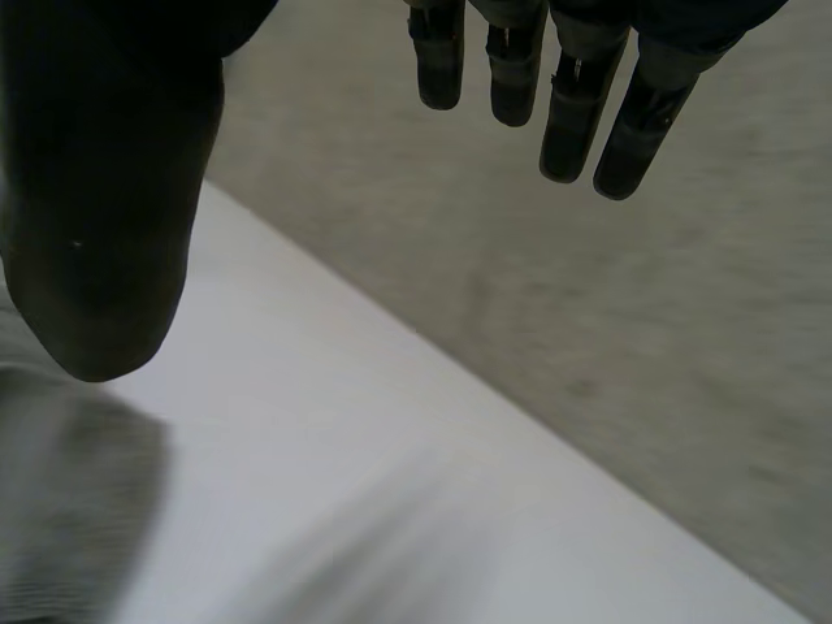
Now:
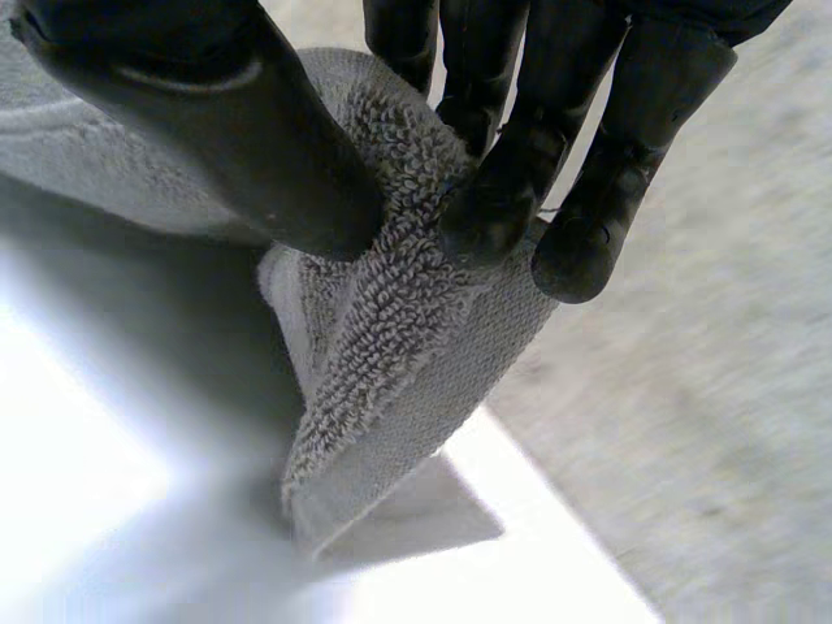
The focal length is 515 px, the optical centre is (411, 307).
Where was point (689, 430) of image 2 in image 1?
[736, 407]
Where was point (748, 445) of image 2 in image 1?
[788, 409]
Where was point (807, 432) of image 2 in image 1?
out of view
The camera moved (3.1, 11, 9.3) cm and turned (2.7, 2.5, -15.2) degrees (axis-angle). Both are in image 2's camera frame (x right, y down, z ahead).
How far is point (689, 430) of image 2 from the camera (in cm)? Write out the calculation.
Same point in image 1: (736, 407)
Lens distortion: small
Without the rotation = (736, 407) rotated by (-2.7, -2.5, 15.2) degrees = (670, 508)
Shift in y = 508 − 430 = 78 px
Pixels from centre = 508 − 307 = 201 px
Depth = (focal length × move down − pixels from centre × move ahead) / shift = (515 × 11 − 201 × 9.3) / 78 = (5665 − 1869.3) / 78 = 3795.7 / 78 = 48.7 cm
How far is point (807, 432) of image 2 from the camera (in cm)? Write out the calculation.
Same point in image 1: out of view, so can't triangulate
Depth ≈ 43.6 cm
